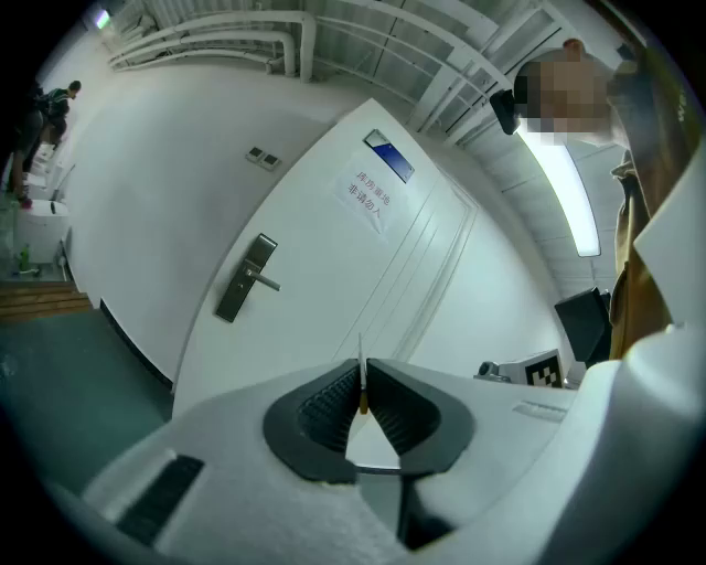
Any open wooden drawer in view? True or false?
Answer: false
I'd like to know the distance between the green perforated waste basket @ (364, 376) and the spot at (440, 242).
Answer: not in this picture
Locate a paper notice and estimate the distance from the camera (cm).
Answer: (367, 196), 67.2 cm
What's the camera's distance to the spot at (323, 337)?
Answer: 69.3 cm
